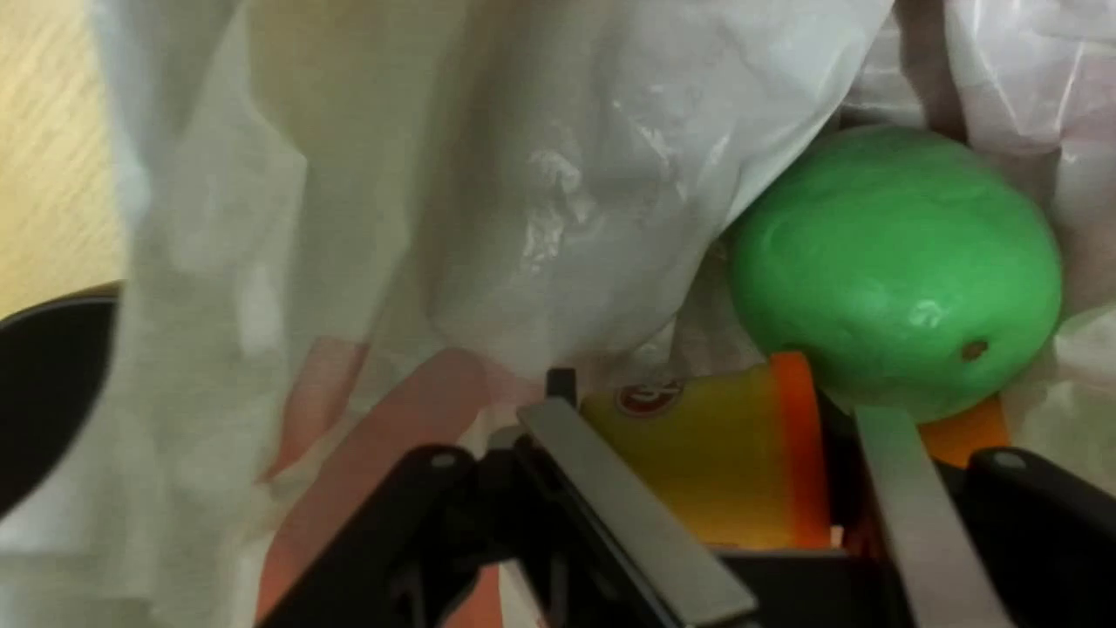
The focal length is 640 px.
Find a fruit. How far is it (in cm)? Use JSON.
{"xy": [897, 269], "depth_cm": 14.9}
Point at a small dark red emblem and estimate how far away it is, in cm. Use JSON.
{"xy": [646, 398], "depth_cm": 14.0}
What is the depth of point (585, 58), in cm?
15.9
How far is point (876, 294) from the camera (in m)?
0.150
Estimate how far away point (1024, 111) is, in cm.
18.0
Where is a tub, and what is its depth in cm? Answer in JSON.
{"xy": [702, 458], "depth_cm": 12.7}
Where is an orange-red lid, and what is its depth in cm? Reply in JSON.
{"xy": [803, 449], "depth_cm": 12.4}
